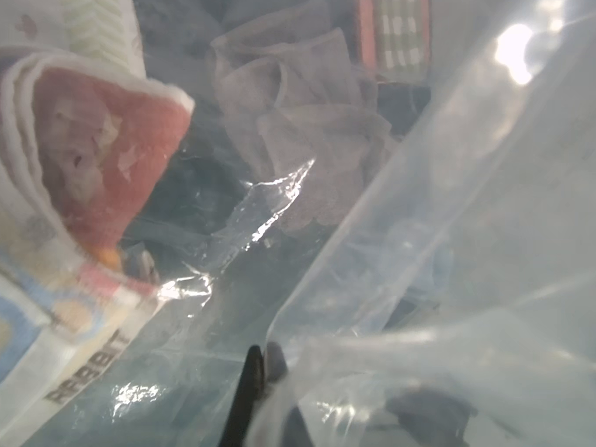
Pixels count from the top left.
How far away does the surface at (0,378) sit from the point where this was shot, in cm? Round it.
9 cm
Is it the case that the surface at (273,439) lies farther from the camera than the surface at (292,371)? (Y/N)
N
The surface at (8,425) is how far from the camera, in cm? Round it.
10 cm
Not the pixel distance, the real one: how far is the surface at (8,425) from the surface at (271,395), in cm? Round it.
10 cm
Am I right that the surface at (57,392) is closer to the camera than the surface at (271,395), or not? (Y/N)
N
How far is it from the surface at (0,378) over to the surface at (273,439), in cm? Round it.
10 cm
